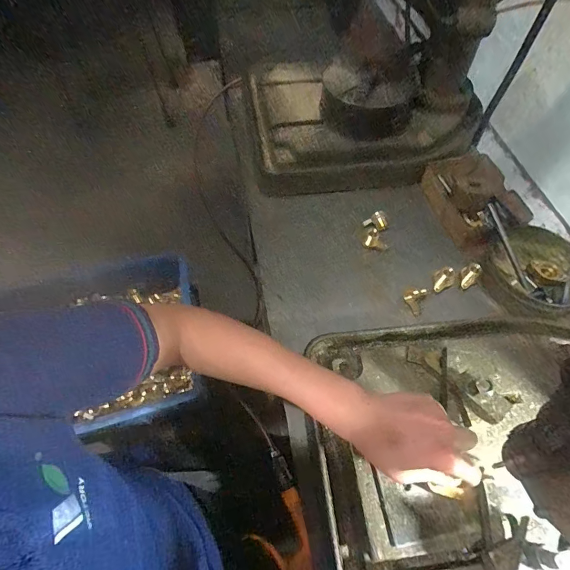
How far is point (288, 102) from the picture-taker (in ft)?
2.528

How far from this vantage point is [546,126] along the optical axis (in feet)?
4.114

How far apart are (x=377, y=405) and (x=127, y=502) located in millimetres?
236

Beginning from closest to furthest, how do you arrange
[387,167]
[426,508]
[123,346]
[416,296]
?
[123,346]
[426,508]
[416,296]
[387,167]

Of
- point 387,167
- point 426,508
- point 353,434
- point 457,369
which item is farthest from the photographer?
point 387,167

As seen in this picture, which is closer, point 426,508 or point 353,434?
point 353,434

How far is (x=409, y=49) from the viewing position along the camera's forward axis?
74.0cm

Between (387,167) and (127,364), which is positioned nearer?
(127,364)

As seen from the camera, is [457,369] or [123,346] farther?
[457,369]

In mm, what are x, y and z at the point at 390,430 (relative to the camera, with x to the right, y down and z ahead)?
(95, 131, 331)

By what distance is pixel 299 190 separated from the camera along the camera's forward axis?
74.7cm

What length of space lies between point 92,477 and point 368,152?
2.163ft

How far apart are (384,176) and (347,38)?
349 millimetres

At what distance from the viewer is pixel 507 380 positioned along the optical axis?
0.457 meters

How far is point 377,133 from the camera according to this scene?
68.8cm

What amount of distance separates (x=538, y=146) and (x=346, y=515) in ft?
4.759

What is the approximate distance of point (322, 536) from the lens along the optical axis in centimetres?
50.4

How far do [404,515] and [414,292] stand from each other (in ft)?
1.028

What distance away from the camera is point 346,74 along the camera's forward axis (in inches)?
26.82

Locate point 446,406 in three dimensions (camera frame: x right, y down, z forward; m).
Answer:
(0.181, 0.136, 0.413)

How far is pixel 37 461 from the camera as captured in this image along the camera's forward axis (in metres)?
0.229

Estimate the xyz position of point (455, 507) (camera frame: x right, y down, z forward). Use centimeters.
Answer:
(17.6, 22.9, 38.0)

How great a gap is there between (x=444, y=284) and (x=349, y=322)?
0.171 metres
